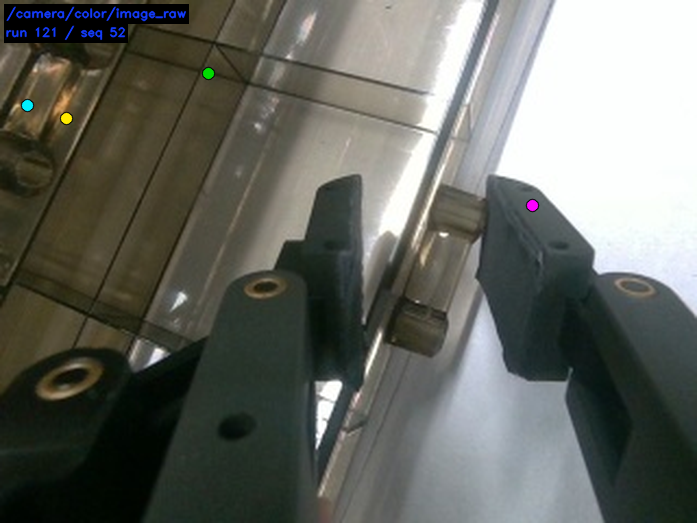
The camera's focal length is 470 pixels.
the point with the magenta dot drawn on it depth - 8.3 centimeters
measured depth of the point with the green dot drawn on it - 14.0 centimeters
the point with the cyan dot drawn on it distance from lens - 8.7 centimeters
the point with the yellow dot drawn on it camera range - 9.2 centimeters
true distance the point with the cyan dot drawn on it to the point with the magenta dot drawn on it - 9.0 centimeters
